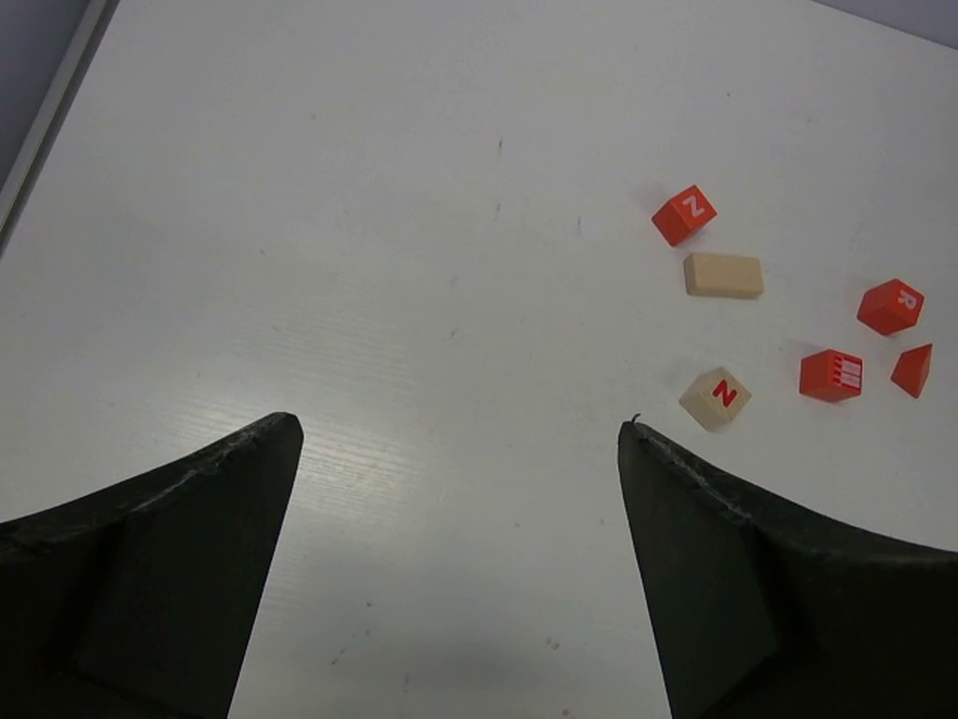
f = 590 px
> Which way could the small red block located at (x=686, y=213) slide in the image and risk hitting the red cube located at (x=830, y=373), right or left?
right
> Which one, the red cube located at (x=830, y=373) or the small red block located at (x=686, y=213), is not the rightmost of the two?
the small red block
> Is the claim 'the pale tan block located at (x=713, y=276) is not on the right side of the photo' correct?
no
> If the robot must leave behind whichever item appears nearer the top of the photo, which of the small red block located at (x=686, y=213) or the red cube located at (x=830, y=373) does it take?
the red cube
